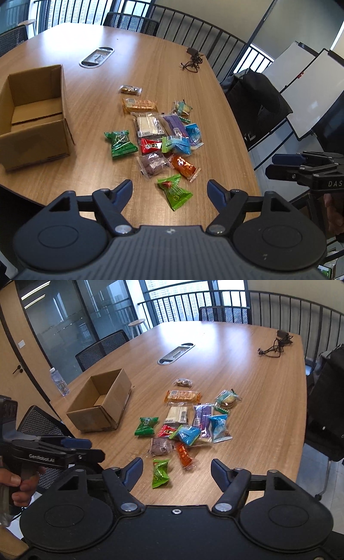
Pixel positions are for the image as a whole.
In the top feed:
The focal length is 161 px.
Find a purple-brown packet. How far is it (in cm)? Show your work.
Position in the image: (154, 164)
Opposite edges: (141, 168), (165, 157)
Size in pixels = sqrt((165 - 141)^2 + (168 - 157)^2) = 26 px
Physical size ≈ 5.2 cm
Depth = focal length * physical size / size in pixels = 161 * 5.2 / 26 = 32.2 cm
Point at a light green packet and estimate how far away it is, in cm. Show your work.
Position in the image: (175, 191)
Opposite edges: (167, 177), (183, 204)
Size in pixels = sqrt((183 - 167)^2 + (204 - 177)^2) = 31 px
Physical size ≈ 6.0 cm
Depth = focal length * physical size / size in pixels = 161 * 6.0 / 31 = 31.2 cm
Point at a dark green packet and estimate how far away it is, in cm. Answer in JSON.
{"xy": [120, 143], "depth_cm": 30.7}
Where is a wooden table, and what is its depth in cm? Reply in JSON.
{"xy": [129, 54], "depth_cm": 64.8}
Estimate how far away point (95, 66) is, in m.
0.496
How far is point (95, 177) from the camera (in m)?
0.269
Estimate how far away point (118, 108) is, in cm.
40.3
